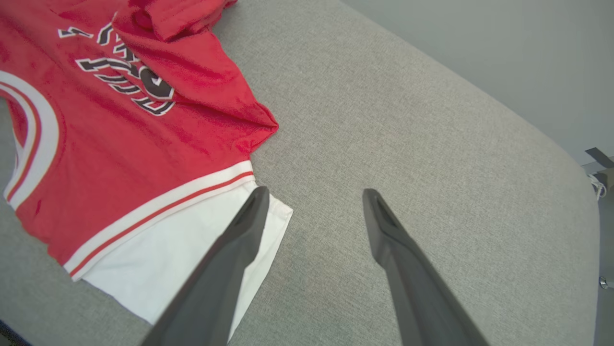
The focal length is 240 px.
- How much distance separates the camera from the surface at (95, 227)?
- 18.1 cm
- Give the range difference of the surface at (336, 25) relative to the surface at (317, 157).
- 7.3 cm
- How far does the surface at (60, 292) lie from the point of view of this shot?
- 17.3 cm
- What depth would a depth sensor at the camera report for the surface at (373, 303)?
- 20.3 cm
